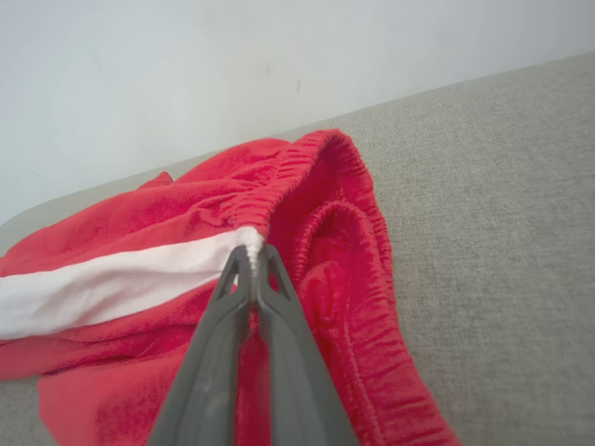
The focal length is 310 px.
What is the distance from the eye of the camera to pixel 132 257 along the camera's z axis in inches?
4.64

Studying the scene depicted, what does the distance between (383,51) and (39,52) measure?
0.510 m

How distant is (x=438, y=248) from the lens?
0.133m

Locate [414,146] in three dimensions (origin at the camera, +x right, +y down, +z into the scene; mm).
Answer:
(72, -47, 199)

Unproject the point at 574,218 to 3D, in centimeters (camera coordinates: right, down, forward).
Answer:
(10.7, -0.2, 12.5)

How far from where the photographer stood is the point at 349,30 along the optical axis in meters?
0.391

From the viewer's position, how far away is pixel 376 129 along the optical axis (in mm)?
239

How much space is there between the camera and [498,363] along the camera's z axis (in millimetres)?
96

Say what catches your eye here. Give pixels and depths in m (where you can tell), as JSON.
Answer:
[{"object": "pale wall", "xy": [116, 74], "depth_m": 0.451}, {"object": "garment", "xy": [165, 248]}]

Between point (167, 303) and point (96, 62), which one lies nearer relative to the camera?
point (167, 303)

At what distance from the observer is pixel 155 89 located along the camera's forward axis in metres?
0.460

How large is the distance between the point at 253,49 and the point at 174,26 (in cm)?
11.1

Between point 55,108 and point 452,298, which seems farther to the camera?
point 55,108

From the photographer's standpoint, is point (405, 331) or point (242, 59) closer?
point (405, 331)

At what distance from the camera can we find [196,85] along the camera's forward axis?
17.74 inches

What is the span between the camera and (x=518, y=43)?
378 millimetres

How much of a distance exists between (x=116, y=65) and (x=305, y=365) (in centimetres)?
54.1

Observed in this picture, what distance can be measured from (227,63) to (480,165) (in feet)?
1.237
